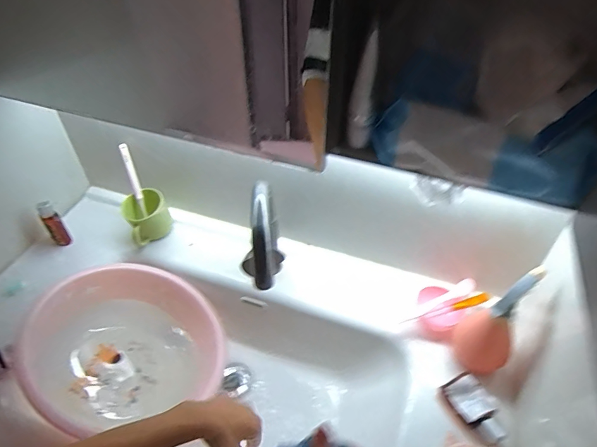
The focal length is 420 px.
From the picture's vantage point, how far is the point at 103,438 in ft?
1.418

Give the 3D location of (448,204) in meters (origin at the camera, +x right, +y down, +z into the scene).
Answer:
(0.181, -0.023, 0.503)

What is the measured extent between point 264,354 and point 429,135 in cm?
51.5

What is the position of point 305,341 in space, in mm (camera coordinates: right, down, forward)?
(13, 215, 759)

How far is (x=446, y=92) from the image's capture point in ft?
1.453

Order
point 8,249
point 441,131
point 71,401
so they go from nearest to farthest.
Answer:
point 441,131
point 71,401
point 8,249

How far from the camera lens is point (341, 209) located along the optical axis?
75.7 cm

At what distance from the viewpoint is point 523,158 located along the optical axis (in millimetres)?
423

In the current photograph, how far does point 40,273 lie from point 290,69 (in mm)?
1281

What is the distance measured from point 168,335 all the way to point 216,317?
0.318ft

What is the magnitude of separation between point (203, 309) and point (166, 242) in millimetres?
166

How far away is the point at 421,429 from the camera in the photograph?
59.4 cm

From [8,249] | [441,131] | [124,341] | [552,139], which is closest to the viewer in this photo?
[552,139]

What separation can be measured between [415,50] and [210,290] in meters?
0.562

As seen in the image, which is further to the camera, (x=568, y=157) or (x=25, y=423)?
(x=25, y=423)

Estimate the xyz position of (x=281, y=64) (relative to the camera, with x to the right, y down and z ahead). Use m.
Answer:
(-0.073, -0.670, 1.749)

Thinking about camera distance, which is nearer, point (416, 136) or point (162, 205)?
point (416, 136)

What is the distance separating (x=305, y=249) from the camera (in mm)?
810

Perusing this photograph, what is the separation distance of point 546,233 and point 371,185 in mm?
259

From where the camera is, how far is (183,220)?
0.894 m

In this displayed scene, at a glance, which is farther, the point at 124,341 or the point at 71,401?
the point at 124,341

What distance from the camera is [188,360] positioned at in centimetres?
79.1

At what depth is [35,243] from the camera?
2.875ft
